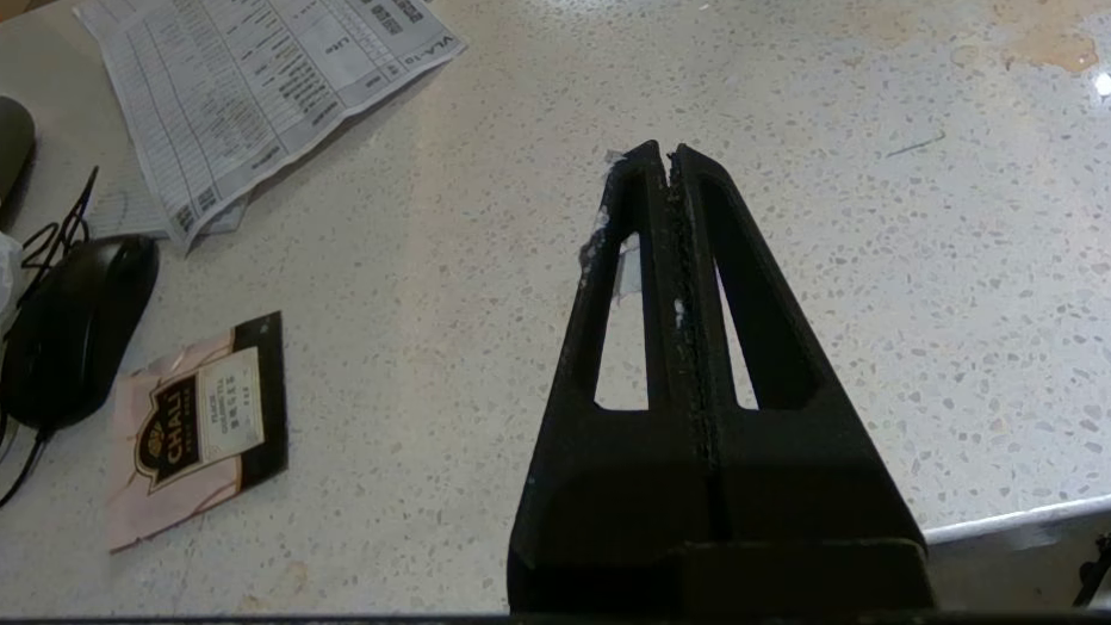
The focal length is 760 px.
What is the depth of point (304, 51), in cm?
49.7
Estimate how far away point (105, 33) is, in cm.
62.4
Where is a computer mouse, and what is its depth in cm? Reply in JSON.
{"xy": [82, 310], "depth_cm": 39.4}
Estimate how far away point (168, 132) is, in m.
0.50
